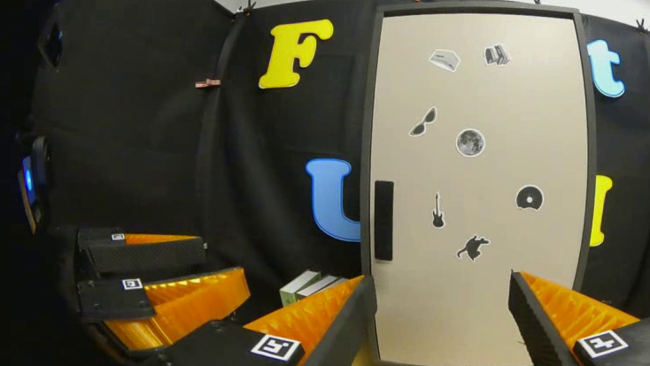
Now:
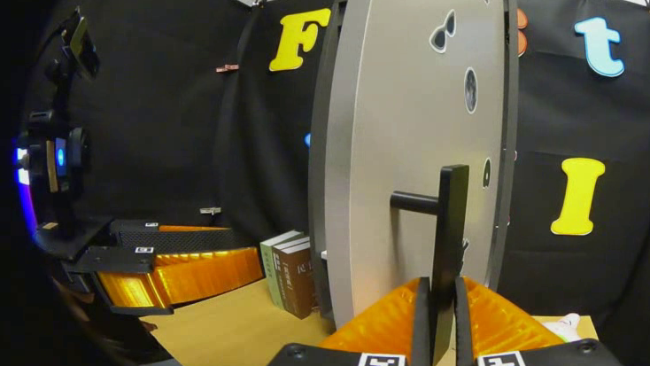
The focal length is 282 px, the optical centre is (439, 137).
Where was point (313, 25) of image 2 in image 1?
[311, 37]
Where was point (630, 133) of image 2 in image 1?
[629, 148]
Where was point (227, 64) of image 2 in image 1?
[208, 78]
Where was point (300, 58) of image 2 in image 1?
[296, 74]
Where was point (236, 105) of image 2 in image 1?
[219, 126]
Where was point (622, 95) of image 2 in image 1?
[622, 113]
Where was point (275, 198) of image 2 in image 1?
[270, 230]
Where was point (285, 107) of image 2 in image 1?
[276, 130]
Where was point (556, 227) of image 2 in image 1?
hidden
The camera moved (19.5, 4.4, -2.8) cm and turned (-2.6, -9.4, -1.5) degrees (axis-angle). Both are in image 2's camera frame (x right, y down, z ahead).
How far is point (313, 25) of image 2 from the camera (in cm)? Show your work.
Match in image 1: (311, 37)
Lens distortion: too large to triangulate
Depth by eye ≈ 93.0 cm
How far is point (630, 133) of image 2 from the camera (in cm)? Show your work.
Match in image 1: (629, 148)
Lens distortion: too large to triangulate
Depth by eye ≈ 76.4 cm
